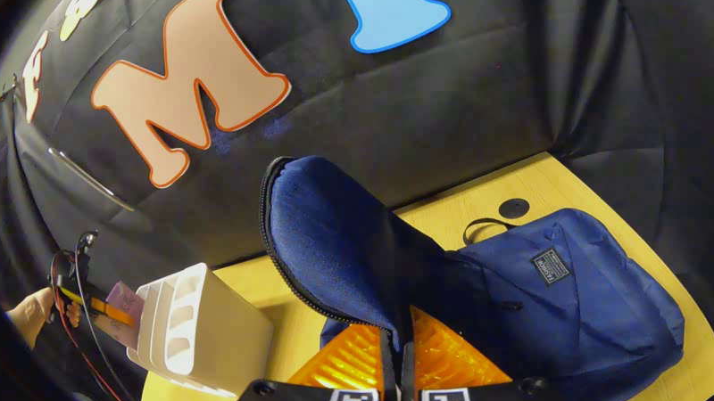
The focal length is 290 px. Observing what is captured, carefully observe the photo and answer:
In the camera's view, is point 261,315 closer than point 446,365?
No

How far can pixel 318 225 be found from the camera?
0.400 ft

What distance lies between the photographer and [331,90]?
0.401m

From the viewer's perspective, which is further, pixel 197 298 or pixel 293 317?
pixel 293 317

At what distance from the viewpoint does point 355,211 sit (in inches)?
5.73

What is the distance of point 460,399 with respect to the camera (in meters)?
0.060

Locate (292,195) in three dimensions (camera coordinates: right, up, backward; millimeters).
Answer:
(-29, 2, -124)

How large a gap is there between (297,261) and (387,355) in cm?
5.7

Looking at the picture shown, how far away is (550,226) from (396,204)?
29.8cm

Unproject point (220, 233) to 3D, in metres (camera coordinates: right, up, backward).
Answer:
(-0.323, -0.089, -0.610)

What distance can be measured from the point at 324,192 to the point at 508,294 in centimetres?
27.1

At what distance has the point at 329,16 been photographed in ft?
1.078

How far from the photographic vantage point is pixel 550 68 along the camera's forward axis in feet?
1.153

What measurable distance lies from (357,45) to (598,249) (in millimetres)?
450

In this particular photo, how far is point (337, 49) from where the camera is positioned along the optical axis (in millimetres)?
360

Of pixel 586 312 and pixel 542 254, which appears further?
pixel 542 254

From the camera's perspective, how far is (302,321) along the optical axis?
0.480 m
